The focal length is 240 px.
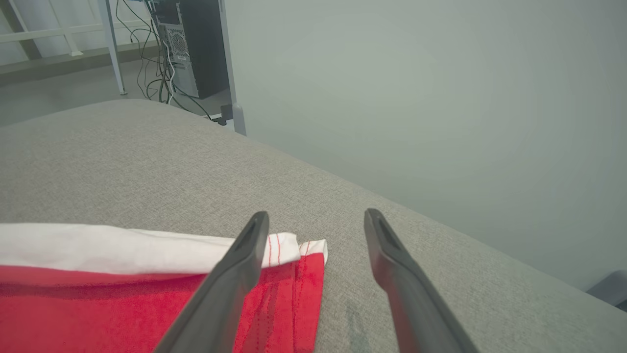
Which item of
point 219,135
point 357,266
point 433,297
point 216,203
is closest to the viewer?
point 433,297

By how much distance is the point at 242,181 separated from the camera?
253 millimetres

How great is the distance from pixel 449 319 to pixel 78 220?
0.860ft

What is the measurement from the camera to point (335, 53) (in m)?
0.50

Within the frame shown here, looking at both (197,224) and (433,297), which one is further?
(197,224)

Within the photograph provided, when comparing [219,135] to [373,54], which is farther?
[373,54]

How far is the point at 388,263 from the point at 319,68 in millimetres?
550

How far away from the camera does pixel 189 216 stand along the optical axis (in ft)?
0.67

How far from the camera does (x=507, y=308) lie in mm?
169

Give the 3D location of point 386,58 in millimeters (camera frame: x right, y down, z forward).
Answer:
(138, -258, 445)

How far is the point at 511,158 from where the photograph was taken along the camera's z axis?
1.320ft

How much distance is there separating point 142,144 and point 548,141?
58.1 cm

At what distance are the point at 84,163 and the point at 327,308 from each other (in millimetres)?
296

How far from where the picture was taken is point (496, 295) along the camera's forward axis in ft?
0.58

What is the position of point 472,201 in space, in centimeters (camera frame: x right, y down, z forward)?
(32.3, 0.9, 48.0)

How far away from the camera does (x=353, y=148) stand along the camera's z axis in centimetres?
59.0

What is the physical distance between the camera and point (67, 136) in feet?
0.99

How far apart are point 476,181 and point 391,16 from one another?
335mm

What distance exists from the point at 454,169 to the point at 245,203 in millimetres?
425

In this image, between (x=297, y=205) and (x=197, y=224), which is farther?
(x=297, y=205)

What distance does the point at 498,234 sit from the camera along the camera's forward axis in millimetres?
480

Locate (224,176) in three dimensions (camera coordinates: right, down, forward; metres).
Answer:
(-0.093, -0.022, 0.257)

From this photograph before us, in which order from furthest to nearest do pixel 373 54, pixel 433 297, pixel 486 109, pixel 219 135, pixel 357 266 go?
pixel 373 54 → pixel 486 109 → pixel 219 135 → pixel 357 266 → pixel 433 297
